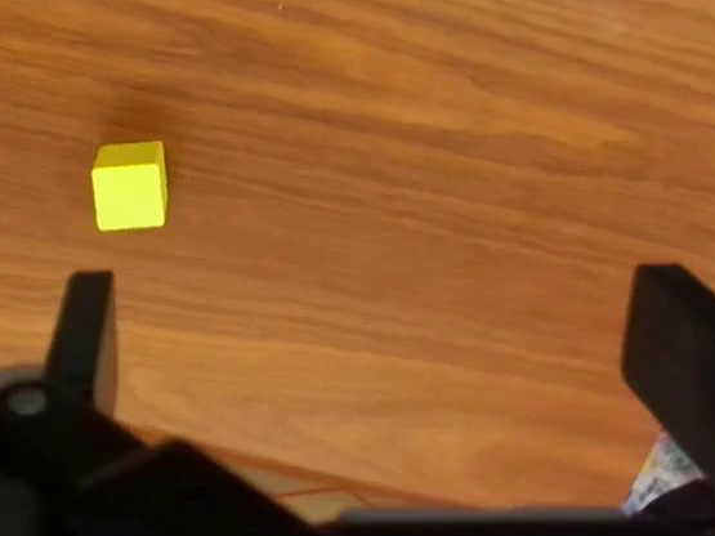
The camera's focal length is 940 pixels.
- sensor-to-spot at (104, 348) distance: 0.136 meters
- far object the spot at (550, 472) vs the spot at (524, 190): the spot at (550, 472)
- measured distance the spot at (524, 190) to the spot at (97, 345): 0.334 meters
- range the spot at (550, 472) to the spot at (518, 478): 0.016 meters
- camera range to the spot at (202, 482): 0.093 meters
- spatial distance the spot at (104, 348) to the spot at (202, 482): 0.049 meters
